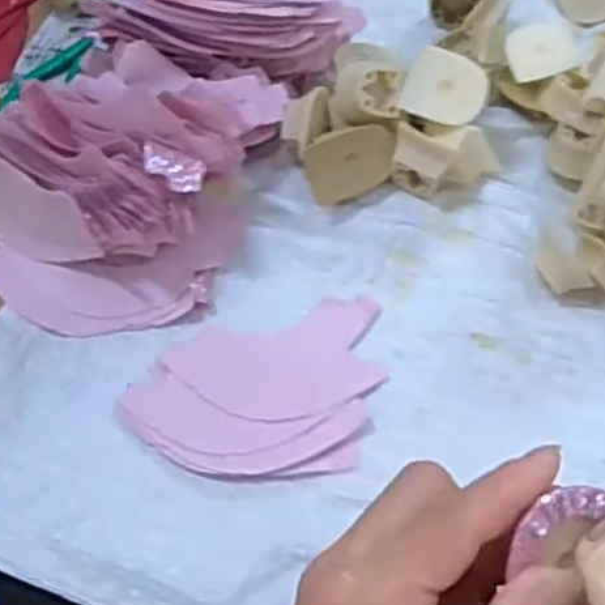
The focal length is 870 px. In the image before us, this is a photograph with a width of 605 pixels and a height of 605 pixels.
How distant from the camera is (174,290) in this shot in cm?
51.8

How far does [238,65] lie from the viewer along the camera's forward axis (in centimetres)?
54.0

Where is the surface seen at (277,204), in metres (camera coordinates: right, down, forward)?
(-0.015, -0.062, 0.545)

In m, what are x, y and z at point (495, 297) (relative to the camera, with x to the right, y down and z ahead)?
(0.114, -0.003, 0.506)

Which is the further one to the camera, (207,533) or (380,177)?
(380,177)

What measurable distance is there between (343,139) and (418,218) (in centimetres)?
7.0

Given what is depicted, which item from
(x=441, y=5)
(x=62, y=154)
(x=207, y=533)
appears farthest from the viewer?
(x=441, y=5)

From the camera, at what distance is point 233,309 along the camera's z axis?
51.4cm

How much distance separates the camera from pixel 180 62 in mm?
537

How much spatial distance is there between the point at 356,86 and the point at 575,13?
0.630 feet

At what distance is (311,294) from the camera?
51.2 centimetres

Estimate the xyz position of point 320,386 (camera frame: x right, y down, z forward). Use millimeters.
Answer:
(11, 44, 482)

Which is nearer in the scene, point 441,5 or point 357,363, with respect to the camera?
point 357,363

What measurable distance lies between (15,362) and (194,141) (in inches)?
6.09

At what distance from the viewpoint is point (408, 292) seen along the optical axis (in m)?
0.510

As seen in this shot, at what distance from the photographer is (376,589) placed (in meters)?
0.255

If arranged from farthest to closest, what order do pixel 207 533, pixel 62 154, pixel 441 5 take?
1. pixel 441 5
2. pixel 62 154
3. pixel 207 533

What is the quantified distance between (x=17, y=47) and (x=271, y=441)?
343 millimetres

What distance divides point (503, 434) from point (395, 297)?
0.325 feet

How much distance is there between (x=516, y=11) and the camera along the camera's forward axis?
59.9cm

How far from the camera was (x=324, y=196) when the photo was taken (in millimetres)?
522

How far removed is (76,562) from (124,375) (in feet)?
0.316

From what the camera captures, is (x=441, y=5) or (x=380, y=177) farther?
(x=441, y=5)
